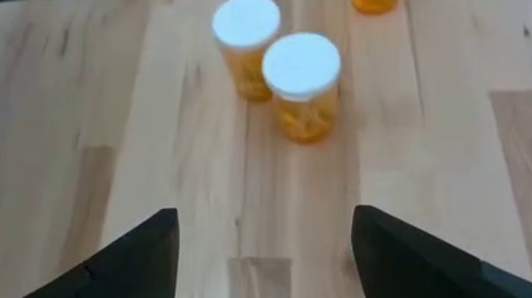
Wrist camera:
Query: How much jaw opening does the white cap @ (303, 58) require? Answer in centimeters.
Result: 4.6 centimeters
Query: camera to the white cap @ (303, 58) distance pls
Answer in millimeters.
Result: 257 millimeters
